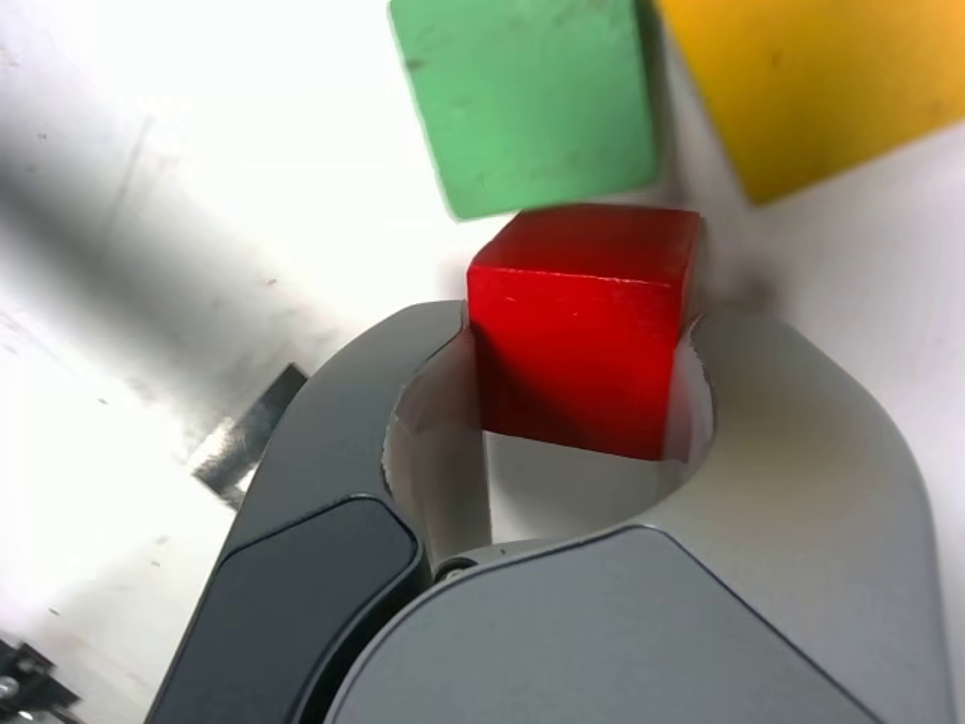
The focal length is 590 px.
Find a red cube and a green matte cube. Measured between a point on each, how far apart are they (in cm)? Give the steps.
Red cube: at (578, 290), depth ≈ 10.4 cm
Green matte cube: at (531, 89), depth ≈ 9.8 cm
Gap in the image plane ≈ 3.4 cm
Depth gap = 10.4 - 9.8 = 0.6 cm
Straight-line distance = √(gap in the image plane² + depth gap²) = √(3.4² + 0.6²) = 3.5 cm
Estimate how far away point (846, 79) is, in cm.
8.4
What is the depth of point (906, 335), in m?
0.136
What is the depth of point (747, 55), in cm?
8.7
